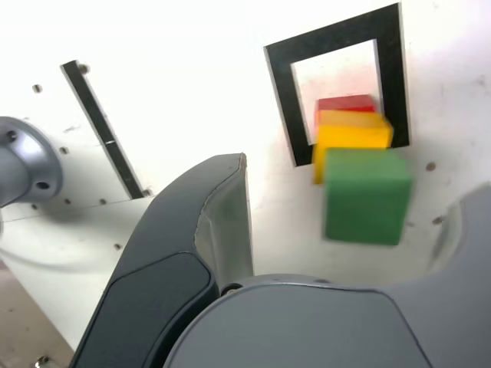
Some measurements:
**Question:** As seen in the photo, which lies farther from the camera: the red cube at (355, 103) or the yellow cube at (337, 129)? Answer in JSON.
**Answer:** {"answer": "red cube"}

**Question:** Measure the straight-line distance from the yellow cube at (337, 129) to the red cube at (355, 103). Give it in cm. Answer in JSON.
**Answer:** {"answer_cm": 5.7}

